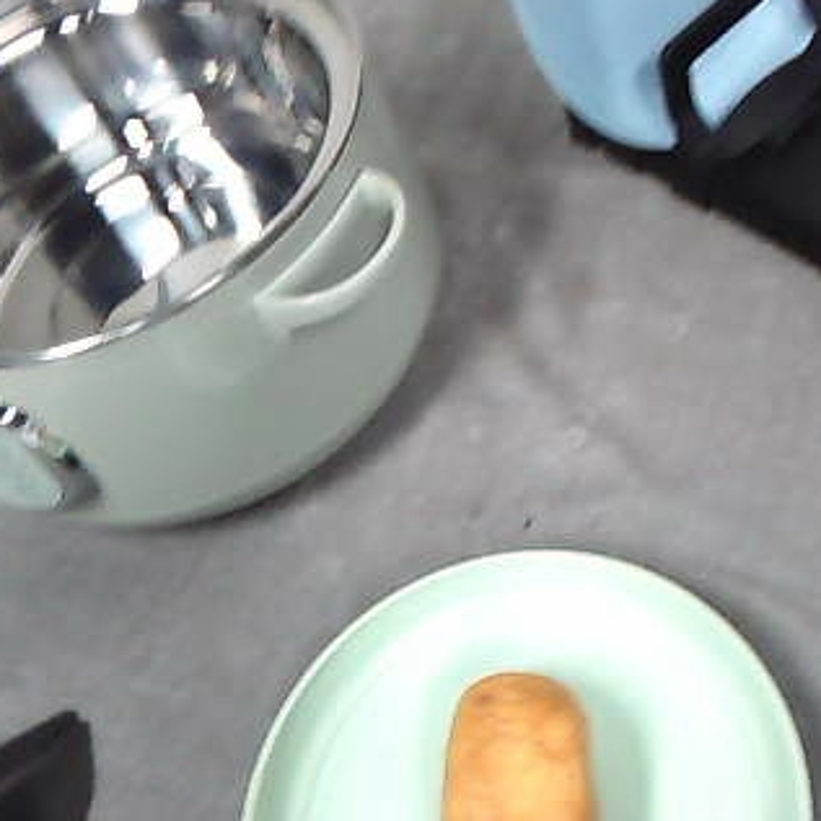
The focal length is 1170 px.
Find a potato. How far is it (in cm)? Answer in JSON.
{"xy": [519, 804], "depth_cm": 37.8}
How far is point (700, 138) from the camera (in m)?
0.553
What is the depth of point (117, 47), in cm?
54.4
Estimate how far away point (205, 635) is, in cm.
50.0
